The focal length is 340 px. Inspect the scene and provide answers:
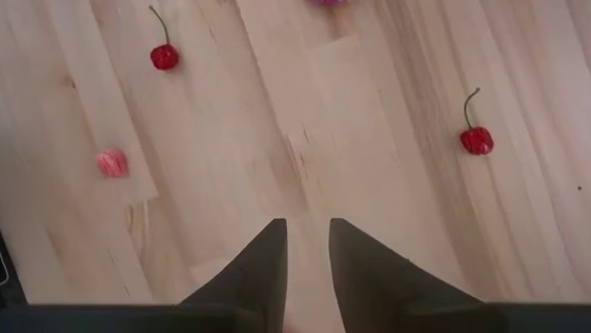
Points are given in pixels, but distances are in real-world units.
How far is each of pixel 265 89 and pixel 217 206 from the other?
12.2 centimetres

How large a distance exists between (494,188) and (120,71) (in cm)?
36.9

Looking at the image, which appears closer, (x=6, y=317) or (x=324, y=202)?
(x=6, y=317)

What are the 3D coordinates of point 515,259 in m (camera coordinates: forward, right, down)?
(0.307, 0.196, 0.083)

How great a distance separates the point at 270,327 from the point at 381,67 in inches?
10.91

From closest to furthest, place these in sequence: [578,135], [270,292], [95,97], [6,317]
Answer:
[6,317], [270,292], [578,135], [95,97]

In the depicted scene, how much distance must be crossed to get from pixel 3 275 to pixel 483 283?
0.48 meters

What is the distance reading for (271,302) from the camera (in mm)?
68

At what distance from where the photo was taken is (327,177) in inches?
12.46

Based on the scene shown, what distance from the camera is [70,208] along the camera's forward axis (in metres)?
0.35

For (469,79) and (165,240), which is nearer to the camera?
(469,79)

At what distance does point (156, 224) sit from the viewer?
33.8cm

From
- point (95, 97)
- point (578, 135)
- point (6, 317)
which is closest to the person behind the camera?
point (6, 317)

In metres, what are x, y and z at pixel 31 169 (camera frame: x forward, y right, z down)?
(0.349, -0.285, 0.003)

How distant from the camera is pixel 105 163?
32.0 centimetres

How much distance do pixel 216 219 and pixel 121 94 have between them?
15.8 centimetres

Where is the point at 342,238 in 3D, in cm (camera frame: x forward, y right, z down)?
(9.2, 1.2, 1.9)

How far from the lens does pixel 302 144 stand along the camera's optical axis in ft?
1.04

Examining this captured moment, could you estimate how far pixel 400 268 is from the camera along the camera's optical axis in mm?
71

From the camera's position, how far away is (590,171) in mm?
295

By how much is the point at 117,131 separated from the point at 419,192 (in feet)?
0.98

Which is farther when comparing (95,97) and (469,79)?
(95,97)

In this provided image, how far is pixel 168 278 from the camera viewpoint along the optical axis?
1.117ft
